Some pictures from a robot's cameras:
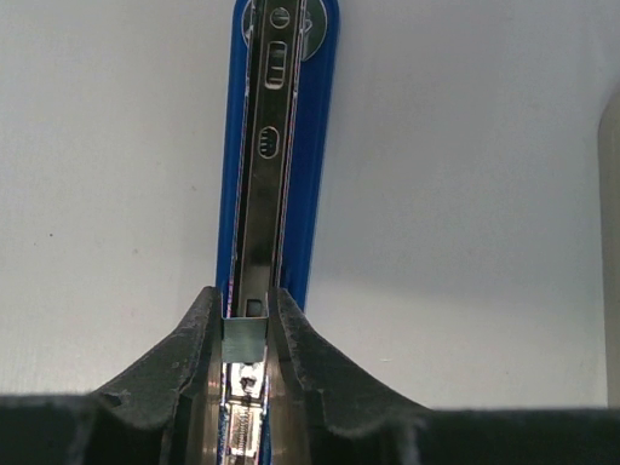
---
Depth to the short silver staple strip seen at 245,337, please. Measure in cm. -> ~14.8 centimetres
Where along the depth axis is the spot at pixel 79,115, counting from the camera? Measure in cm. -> ~18.5 centimetres
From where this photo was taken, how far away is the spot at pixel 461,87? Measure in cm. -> ~18.5 centimetres
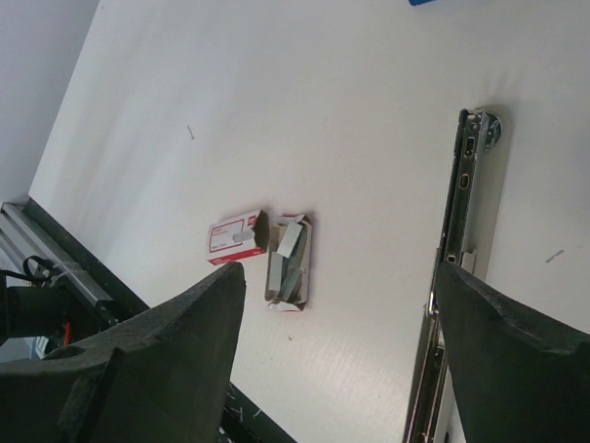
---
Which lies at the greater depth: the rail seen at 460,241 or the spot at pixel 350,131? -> the spot at pixel 350,131
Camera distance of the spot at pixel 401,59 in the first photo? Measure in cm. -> ~18.4 centimetres
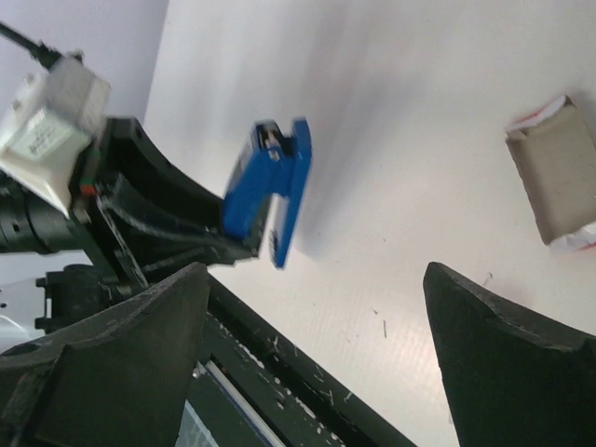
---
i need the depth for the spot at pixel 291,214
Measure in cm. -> ~28.2 centimetres
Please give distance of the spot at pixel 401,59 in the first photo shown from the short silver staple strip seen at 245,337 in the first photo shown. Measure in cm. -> ~10.8 centimetres
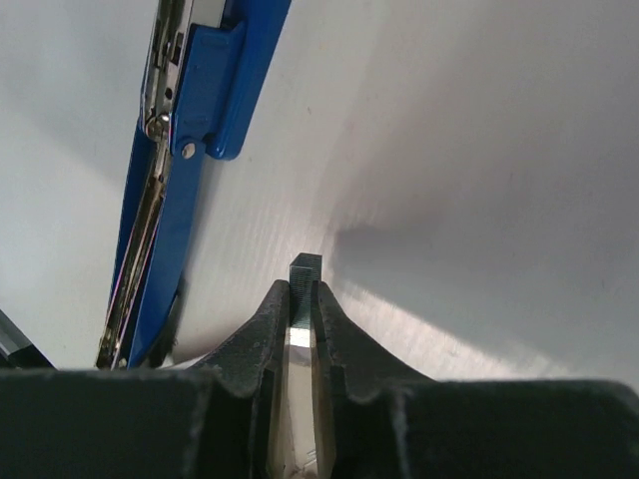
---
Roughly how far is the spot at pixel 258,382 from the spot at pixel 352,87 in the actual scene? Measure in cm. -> ~10.1 centimetres
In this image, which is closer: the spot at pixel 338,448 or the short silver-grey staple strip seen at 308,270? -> the spot at pixel 338,448
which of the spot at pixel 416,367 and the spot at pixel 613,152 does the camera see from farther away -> the spot at pixel 416,367
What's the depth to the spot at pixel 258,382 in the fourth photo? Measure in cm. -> ~6.7 centimetres
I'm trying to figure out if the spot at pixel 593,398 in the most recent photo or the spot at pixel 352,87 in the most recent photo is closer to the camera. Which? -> the spot at pixel 593,398 in the most recent photo
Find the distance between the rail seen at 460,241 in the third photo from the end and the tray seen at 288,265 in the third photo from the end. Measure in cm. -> ~16.0 centimetres
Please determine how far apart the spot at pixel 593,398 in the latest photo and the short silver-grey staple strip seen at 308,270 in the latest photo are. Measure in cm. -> ~10.9 centimetres
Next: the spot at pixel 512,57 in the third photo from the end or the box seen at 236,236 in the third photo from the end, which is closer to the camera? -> the spot at pixel 512,57 in the third photo from the end
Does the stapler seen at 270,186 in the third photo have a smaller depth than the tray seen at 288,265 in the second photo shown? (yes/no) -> yes
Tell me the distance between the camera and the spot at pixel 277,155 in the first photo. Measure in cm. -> ~15.1 centimetres
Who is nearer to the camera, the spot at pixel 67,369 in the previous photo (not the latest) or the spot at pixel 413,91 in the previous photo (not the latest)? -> the spot at pixel 67,369 in the previous photo (not the latest)
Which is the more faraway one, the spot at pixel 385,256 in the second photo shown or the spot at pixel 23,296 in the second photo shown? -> the spot at pixel 23,296 in the second photo shown
